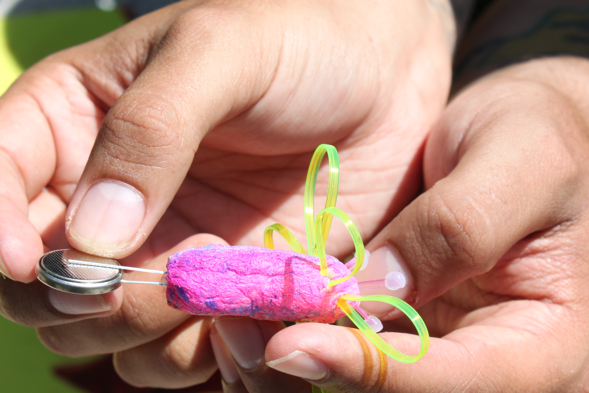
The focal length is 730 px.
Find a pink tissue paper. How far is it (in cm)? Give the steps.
Location: (256, 284)
Edge pixels: (167, 277), (358, 292)
Apparent size = √((358 − 167)² + (292 − 277)²) = 192 px
Real size ≈ 4.4 cm
Depth = focal length × real size ÷ apparent size = 730 × 4.4 ÷ 192 = 16.7 cm
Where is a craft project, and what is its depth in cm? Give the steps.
Location: (264, 284)
Edge pixels: (44, 256), (413, 308)
Apparent size = √((413 − 44)² + (308 − 256)²) = 373 px
Real size ≈ 8.6 cm
Depth = focal length × real size ÷ apparent size = 730 × 8.6 ÷ 373 = 16.8 cm
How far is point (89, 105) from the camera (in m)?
0.20
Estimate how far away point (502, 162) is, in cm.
17.7
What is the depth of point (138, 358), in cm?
20.5
